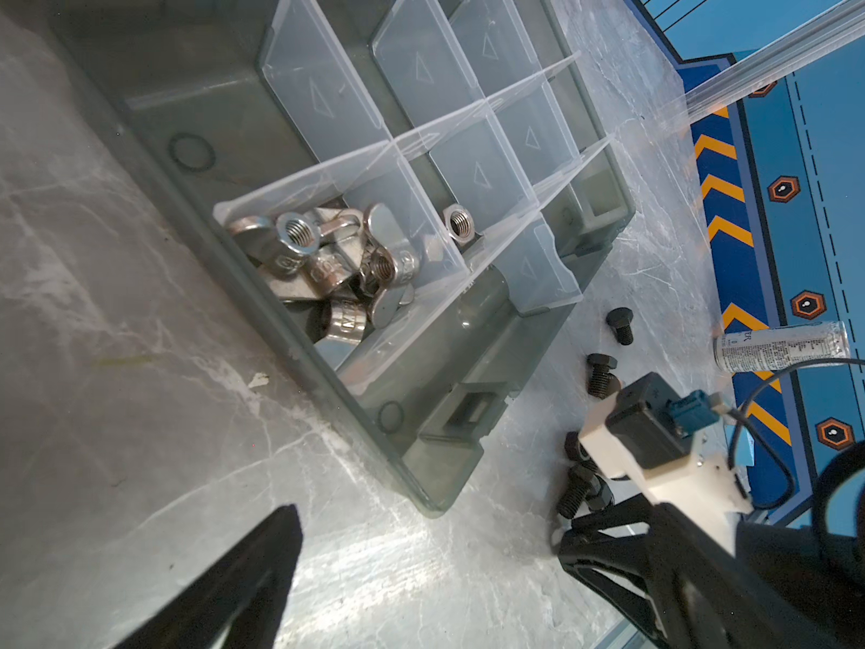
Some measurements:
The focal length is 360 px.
From the end effector fingertips to the black screw at column 620, row 316 it is 0.302 meters.
